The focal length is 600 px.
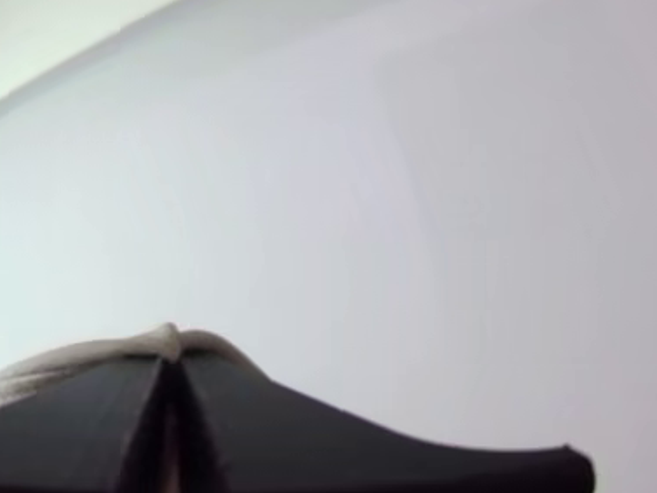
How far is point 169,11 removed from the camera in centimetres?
84.4

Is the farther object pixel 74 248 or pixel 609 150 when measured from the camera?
pixel 74 248

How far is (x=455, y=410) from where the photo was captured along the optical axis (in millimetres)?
660

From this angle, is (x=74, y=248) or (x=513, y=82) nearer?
(x=513, y=82)

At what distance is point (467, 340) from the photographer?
2.189 ft

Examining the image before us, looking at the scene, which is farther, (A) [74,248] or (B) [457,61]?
(A) [74,248]

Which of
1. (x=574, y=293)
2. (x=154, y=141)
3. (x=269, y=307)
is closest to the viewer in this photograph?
(x=574, y=293)

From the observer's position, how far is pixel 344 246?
721 mm

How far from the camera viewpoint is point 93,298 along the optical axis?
2.646 ft

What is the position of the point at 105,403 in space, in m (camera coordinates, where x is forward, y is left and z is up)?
(0.068, 0.026, -0.020)

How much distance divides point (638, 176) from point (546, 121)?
0.13 m

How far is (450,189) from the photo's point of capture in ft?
2.28

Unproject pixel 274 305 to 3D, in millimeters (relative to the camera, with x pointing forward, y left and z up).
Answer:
(734, 65, -73)

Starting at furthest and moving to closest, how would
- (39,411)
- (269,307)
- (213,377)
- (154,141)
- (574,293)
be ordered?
1. (154,141)
2. (269,307)
3. (574,293)
4. (213,377)
5. (39,411)

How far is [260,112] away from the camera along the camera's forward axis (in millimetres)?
776

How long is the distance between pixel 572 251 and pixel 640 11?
31.8 centimetres

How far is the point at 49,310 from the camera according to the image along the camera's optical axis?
0.83 meters

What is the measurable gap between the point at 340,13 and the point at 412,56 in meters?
0.12

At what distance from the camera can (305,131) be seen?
75.3cm

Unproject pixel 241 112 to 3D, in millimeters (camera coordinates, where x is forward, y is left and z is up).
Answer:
(783, 114, 180)

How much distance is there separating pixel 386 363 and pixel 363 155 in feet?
0.81

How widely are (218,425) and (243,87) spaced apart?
771mm

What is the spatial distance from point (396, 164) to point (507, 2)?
0.26m
